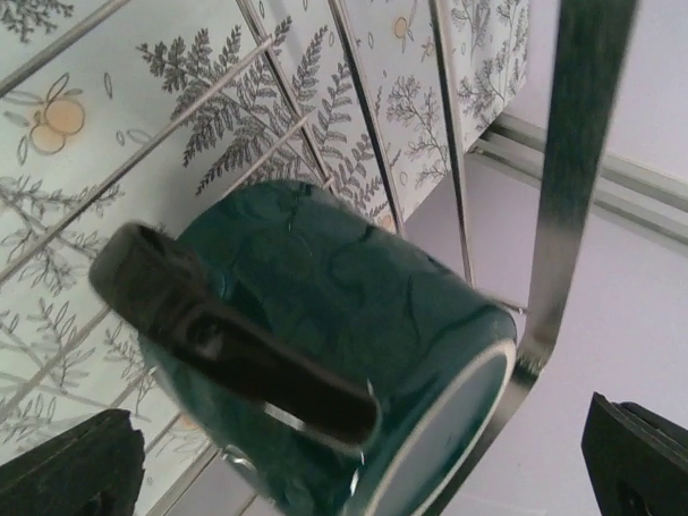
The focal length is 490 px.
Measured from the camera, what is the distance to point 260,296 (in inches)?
5.13

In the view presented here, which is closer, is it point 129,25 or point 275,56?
point 129,25

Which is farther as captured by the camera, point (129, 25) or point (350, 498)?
point (129, 25)

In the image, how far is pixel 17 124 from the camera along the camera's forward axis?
0.410ft

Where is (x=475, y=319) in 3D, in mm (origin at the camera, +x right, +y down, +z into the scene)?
(33, 16, 122)

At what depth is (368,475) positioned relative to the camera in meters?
0.10

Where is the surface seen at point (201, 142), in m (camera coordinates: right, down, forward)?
(-0.048, -0.039, 0.166)

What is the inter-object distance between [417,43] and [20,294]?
18.6 centimetres

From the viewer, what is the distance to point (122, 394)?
0.20m

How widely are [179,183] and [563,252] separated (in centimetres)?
12.6

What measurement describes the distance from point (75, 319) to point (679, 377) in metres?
0.30

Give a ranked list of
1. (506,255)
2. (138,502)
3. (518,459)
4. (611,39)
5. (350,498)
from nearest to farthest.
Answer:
(611,39) → (350,498) → (138,502) → (518,459) → (506,255)

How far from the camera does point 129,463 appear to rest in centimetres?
9.3

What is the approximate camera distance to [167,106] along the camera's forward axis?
15.2cm

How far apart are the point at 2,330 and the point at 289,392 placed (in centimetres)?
10.6

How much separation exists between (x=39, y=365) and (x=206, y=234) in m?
0.08

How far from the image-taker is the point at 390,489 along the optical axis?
0.12 metres

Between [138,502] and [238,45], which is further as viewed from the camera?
[138,502]

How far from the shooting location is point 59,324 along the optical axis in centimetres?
16.1

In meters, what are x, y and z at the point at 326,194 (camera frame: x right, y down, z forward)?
(-0.006, -0.021, 0.165)

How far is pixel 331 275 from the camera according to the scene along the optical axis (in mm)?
129

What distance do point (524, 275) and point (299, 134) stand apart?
0.20 meters

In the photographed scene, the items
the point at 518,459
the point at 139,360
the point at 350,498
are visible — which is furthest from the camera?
the point at 518,459
